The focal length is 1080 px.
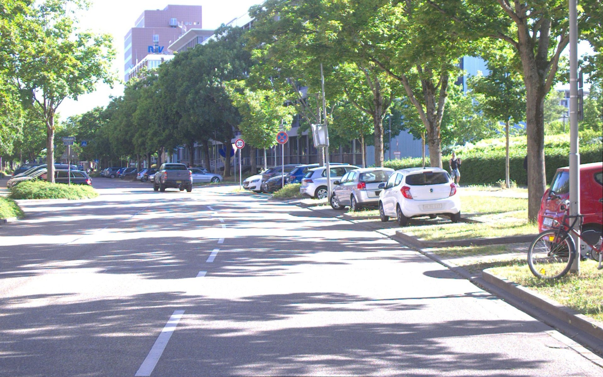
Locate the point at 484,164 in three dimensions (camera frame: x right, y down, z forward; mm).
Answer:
(9311, -1023, 54312)

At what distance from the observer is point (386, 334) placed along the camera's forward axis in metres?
10.1

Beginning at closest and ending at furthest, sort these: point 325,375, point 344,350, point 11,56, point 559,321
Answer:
point 325,375
point 344,350
point 559,321
point 11,56

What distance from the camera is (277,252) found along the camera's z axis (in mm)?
19642

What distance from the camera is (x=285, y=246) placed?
20875 mm

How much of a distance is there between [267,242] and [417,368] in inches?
555

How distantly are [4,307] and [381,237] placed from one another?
13.0 m

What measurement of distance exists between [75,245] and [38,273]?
636 cm

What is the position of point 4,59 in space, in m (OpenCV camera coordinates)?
(-9.81, -4.13, 35.75)

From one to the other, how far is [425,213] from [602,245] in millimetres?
14229

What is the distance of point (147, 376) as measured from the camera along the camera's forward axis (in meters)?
8.01

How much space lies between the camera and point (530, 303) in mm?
12289

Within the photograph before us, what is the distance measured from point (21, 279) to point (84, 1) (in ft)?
140

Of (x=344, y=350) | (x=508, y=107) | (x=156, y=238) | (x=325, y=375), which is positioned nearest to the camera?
(x=325, y=375)

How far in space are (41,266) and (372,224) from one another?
44.7ft

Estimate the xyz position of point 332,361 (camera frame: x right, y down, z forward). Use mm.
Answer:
(260, 1412, 8633)

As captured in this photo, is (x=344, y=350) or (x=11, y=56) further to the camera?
(x=11, y=56)

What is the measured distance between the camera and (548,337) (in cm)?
1010

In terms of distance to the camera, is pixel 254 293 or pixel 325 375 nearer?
pixel 325 375

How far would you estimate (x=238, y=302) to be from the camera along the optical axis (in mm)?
12364

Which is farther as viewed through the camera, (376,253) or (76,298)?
(376,253)

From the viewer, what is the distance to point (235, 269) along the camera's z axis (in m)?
16.4

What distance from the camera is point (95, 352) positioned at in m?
8.98
